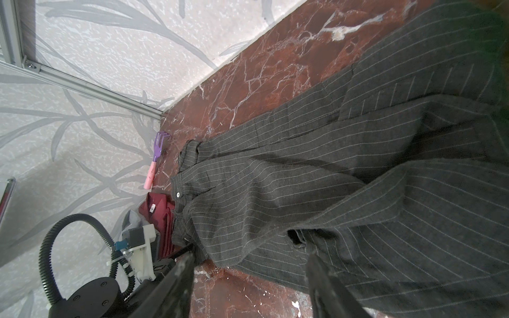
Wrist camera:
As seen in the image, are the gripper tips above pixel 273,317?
yes

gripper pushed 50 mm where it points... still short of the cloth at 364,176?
yes

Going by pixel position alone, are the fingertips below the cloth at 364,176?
yes

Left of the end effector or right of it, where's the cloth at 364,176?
right

